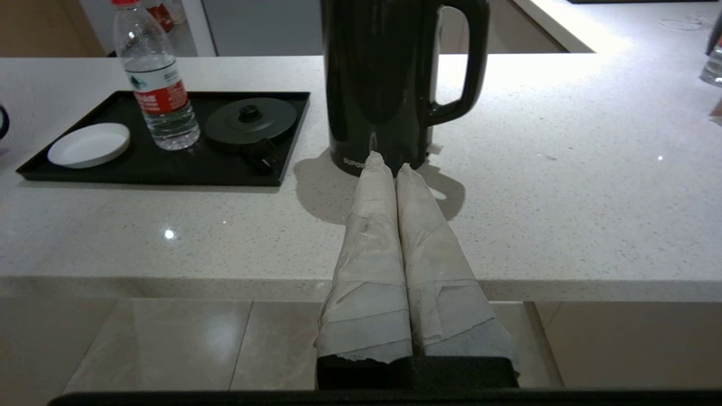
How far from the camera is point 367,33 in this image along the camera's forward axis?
353 millimetres

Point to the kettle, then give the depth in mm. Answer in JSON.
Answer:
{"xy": [378, 84], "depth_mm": 386}

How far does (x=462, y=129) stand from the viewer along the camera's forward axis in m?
0.549

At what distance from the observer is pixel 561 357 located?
1.036 metres

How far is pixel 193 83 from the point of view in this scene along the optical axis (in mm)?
693

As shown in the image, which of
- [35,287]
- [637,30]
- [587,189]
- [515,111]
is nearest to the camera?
[35,287]

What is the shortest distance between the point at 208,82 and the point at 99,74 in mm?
249

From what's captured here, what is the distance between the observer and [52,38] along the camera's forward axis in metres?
2.161

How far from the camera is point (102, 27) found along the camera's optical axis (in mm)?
2816

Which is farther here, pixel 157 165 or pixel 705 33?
pixel 705 33

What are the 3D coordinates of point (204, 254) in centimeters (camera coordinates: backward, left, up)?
(-37.9, 16.8, -5.2)

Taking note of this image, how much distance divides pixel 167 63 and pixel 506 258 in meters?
0.470

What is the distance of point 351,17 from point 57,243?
1.320 ft

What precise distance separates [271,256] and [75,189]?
0.997ft

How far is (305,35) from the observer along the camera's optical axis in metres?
1.810

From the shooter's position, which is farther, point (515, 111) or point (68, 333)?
point (68, 333)

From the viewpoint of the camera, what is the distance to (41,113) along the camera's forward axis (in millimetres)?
612

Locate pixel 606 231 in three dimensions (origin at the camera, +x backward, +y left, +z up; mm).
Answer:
(-394, -269, -29)
